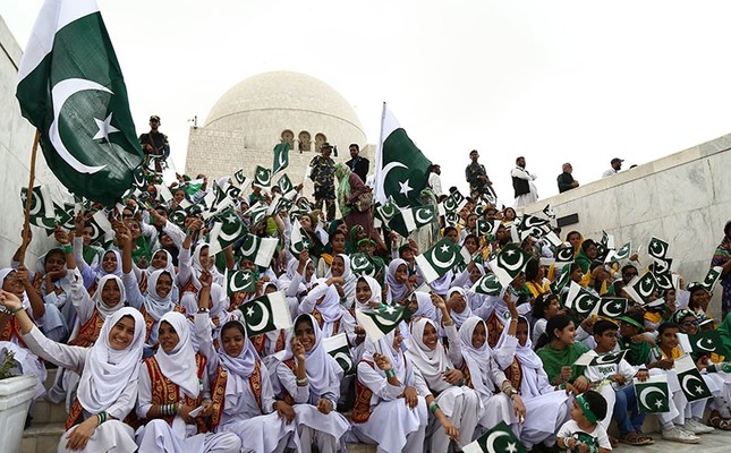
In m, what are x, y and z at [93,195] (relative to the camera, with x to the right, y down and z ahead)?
(-1.86, -0.21, 3.53)

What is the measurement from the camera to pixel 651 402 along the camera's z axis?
3646 mm

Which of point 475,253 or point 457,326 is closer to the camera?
point 457,326

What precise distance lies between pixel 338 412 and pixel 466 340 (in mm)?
1130

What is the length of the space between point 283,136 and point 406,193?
62.3ft

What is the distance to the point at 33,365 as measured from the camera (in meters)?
3.53

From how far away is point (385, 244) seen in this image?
7.35 metres

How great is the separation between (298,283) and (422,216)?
195cm

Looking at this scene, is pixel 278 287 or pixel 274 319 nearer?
pixel 274 319

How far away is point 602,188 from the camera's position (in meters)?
9.32

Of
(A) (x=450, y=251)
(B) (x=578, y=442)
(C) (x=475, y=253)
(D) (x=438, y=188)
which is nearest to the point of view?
(B) (x=578, y=442)

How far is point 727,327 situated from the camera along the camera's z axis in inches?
203

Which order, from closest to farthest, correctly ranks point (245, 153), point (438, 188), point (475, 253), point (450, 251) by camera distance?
point (450, 251) → point (475, 253) → point (438, 188) → point (245, 153)

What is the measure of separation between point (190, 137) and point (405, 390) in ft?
61.2

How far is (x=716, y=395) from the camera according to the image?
4.43m

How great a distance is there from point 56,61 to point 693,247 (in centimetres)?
809

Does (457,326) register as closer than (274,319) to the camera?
No

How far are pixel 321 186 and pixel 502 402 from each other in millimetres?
6637

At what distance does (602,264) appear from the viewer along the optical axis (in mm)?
6449

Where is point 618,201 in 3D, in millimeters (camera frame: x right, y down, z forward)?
(4394, -443, 8969)

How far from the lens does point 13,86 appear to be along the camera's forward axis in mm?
4758

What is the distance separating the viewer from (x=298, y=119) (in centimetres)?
2569

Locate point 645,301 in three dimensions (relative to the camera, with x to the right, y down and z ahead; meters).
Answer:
(2.97, 0.80, 5.47)
